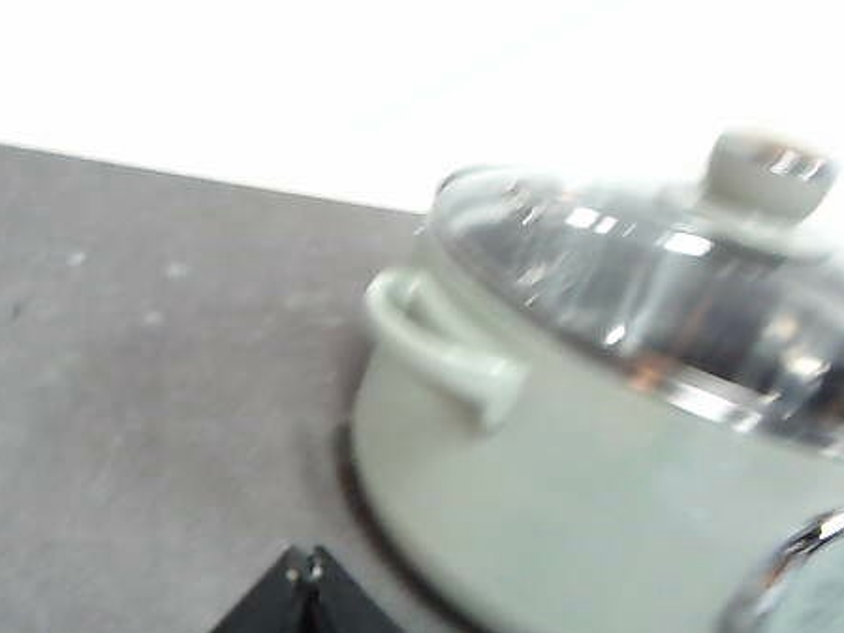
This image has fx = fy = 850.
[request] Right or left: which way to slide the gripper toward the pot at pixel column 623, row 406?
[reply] Right.
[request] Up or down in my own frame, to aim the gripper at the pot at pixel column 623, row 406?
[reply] Down.
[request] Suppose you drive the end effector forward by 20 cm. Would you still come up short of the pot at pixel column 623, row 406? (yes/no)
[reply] No.
